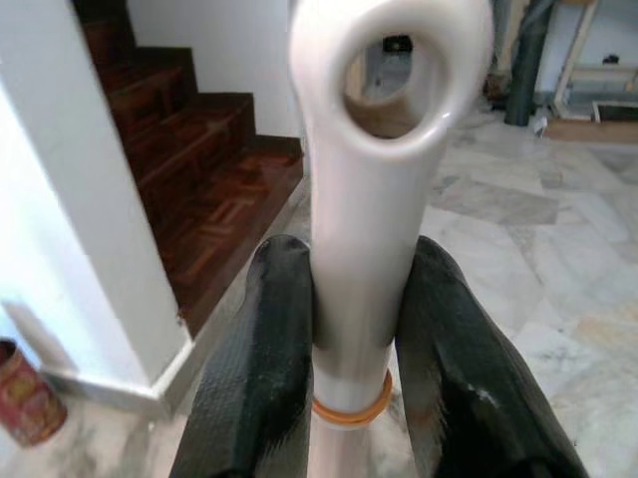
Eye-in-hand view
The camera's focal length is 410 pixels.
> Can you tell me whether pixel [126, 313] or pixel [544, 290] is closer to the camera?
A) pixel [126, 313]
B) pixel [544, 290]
A
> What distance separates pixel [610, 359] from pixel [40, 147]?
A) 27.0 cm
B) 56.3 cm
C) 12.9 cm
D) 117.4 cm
D
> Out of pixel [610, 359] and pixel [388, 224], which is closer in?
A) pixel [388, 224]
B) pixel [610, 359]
A
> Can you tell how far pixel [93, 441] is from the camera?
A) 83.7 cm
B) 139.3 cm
A
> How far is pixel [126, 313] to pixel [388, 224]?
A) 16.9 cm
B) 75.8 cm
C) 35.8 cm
B
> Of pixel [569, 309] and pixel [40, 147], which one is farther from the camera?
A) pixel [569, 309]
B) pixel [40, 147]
A
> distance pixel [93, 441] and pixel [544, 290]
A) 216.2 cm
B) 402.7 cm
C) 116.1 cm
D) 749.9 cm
C
